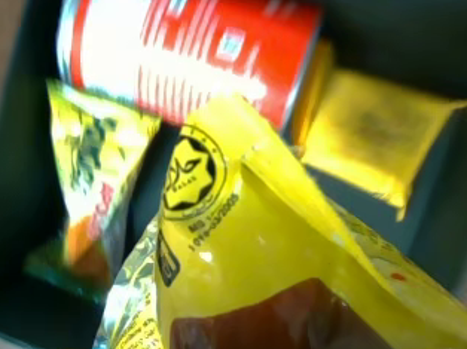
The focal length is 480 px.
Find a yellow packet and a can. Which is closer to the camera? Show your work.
Yellow packet: pixel (381, 119), depth ≈ 21.8 cm
Can: pixel (176, 37), depth ≈ 18.9 cm
Comparison: 18.9 < 21.8
Answer: can
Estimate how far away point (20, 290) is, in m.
0.248
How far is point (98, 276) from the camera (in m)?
0.258
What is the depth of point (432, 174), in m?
0.243
